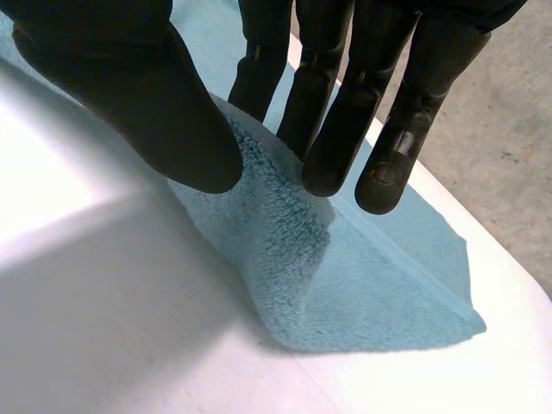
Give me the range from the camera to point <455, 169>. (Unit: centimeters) 60.5 cm.
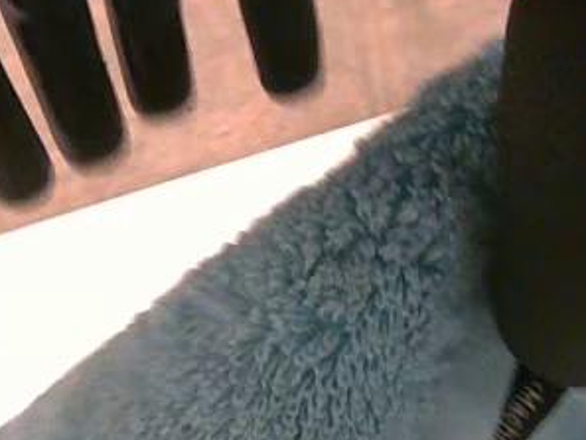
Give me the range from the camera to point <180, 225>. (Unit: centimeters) 50.0 cm.
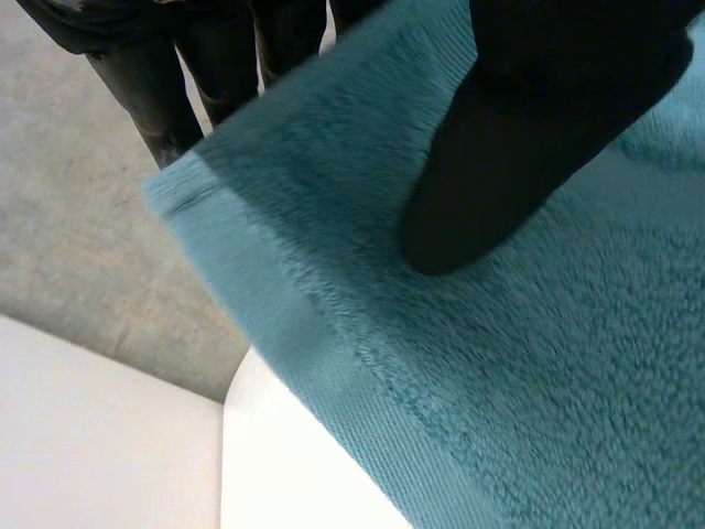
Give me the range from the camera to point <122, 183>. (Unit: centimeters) 46.5 cm.
